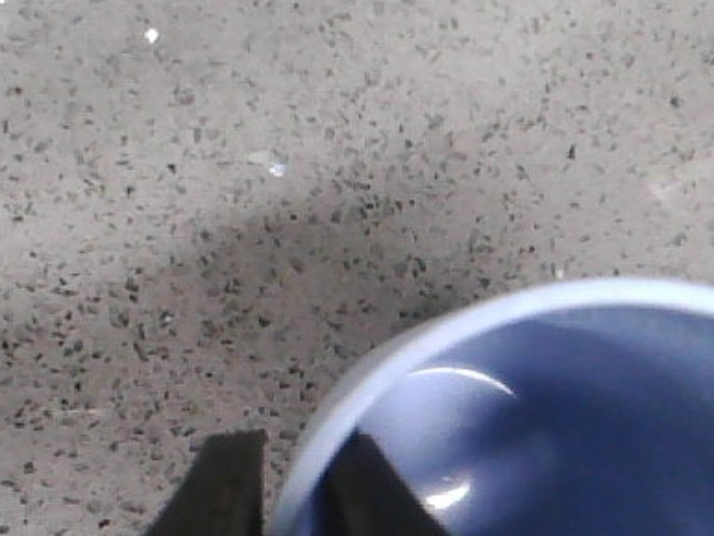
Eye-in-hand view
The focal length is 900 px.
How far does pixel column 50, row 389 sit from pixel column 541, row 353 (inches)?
3.9 in
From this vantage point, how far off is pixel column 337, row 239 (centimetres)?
20.3 cm
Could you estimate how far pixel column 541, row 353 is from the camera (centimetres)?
16.5 cm
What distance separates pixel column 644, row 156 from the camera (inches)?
8.7 in
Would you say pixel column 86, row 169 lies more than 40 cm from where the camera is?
No
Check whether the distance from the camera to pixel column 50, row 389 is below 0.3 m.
Yes
